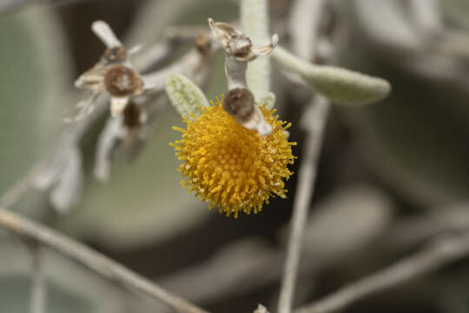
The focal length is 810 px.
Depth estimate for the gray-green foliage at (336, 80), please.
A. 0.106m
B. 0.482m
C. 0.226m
A
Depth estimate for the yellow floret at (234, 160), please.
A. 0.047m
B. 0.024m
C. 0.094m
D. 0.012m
C
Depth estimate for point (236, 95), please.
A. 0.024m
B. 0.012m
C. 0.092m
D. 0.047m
C
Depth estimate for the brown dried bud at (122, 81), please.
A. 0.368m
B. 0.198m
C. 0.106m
C
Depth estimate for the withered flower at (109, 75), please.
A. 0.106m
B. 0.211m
A
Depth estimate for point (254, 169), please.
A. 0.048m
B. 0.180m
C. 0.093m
C
